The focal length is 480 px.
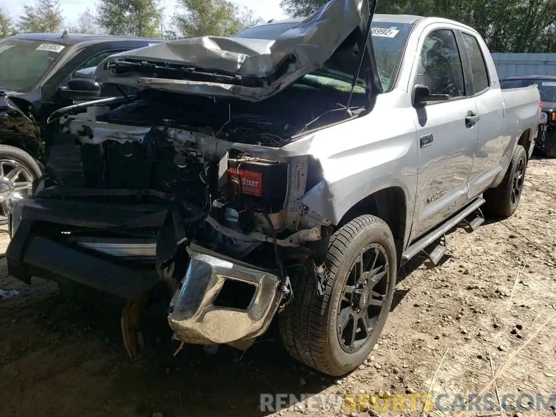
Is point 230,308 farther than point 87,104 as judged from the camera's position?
No

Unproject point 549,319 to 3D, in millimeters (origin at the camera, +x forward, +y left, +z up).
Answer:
(3473, -1929, -788)

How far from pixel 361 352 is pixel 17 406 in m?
1.83

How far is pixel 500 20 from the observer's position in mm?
20841

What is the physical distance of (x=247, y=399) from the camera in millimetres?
2522

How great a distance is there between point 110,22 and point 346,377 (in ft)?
83.6

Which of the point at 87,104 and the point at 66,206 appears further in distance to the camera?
the point at 87,104

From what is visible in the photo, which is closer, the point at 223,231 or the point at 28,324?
the point at 223,231

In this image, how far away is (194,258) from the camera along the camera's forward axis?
2.03 metres

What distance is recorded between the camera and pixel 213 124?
2.83m

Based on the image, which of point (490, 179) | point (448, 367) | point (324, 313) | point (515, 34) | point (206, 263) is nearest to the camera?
point (206, 263)

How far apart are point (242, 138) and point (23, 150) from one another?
3526 millimetres

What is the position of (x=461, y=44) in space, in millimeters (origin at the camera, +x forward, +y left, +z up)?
(3974, -1508, 1353)

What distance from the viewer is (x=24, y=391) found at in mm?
2479

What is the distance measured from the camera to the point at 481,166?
13.8 feet

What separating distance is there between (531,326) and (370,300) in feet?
4.45

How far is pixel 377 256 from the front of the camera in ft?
9.26

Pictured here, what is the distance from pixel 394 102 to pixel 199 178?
1255 mm

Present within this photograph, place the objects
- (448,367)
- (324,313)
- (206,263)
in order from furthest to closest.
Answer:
(448,367), (324,313), (206,263)

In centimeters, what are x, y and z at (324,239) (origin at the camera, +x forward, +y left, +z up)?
(225, -22, -14)

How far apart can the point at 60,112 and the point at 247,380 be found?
2048 millimetres

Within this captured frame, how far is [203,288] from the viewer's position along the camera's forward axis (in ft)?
6.50

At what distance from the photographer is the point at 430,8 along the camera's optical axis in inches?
791
